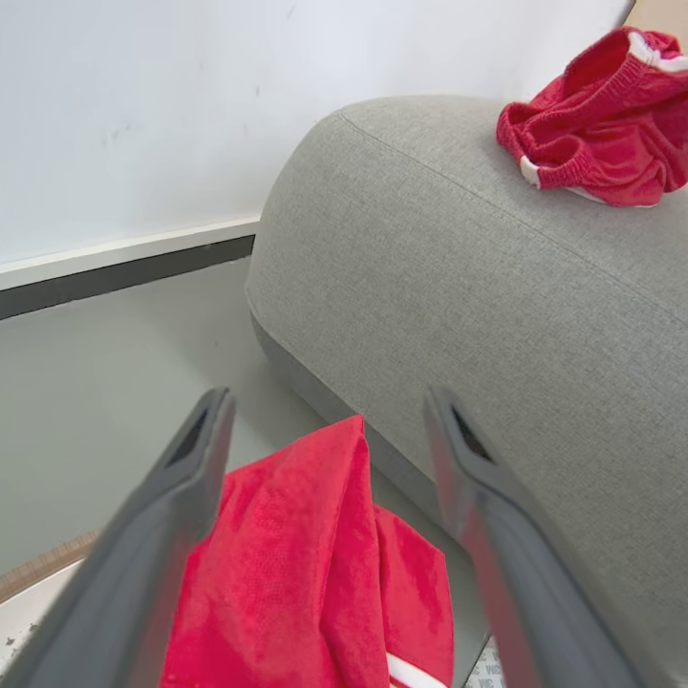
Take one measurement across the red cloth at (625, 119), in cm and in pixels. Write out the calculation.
Actual span ~ 12.2 cm
Opposite edges: (580, 56), (675, 189)
Span in pixels = sqrt((675 - 580)**2 + (189 - 56)**2) = 163 px
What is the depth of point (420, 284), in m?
0.361
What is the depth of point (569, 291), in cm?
31.1
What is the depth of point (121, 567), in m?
0.064
